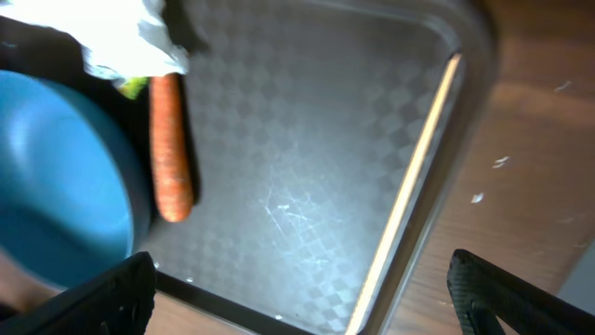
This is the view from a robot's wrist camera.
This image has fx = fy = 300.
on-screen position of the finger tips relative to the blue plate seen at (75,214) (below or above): Below
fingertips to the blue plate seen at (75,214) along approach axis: 0.193 m
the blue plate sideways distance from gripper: Left: 0.233 m
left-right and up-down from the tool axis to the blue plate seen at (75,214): Left: 0.233 m and down: 0.107 m
